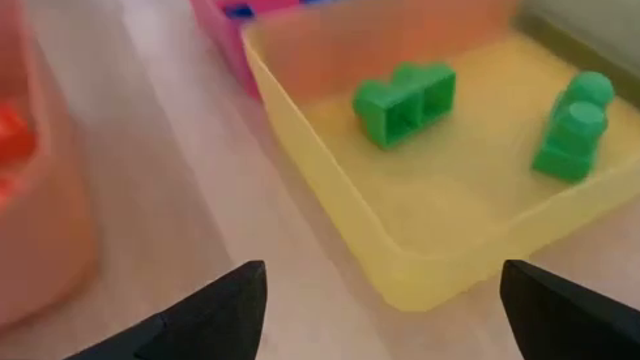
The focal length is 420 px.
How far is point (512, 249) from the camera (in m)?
0.19
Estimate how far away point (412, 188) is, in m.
0.26
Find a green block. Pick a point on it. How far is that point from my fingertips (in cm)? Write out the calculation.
Where the fingertips would meet: at (383, 276), depth ≈ 10.9 cm
Green block: at (400, 106), depth ≈ 26.9 cm
Ahead = object depth - fingertip depth = 26.9 - 10.9 = 16.0 cm
Right of the fingertips ≈ 2.6 cm
Down from the fingertips ≈ -8.1 cm
Total distance = √(ahead² + right² + down²) = √(16.0² + 2.6² + (-8.1)²) = 18.1 cm
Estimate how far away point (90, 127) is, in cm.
29.1
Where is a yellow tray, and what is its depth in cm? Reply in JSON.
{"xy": [440, 206], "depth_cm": 24.6}
